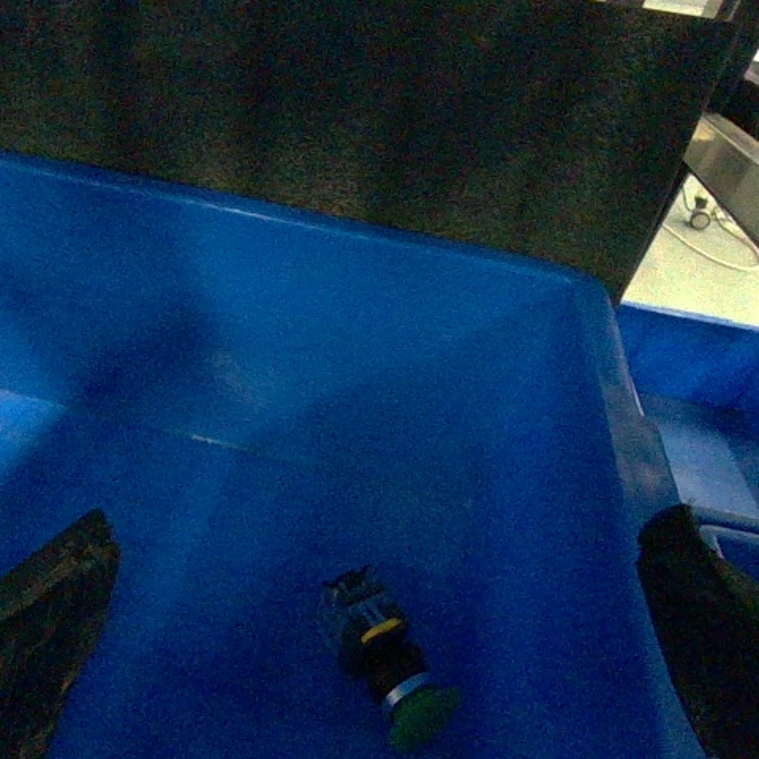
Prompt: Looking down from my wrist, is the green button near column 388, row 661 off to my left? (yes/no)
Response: no

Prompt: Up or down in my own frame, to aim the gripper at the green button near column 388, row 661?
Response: The gripper should go down.

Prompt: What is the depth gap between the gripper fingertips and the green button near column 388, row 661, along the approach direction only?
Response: Close to 110 millimetres.

